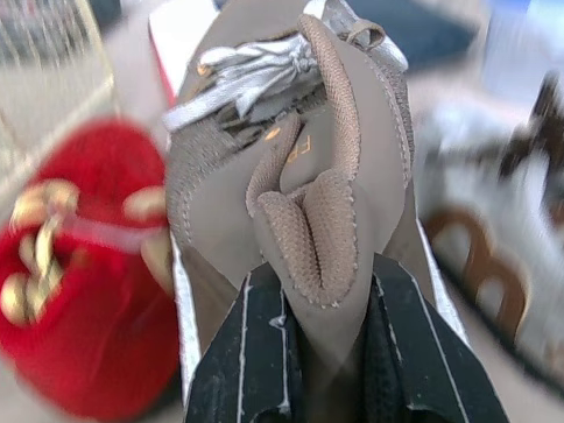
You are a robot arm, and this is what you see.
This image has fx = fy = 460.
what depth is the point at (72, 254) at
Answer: 0.153 meters
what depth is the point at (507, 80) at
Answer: 0.266 meters
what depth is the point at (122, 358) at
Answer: 0.145 meters
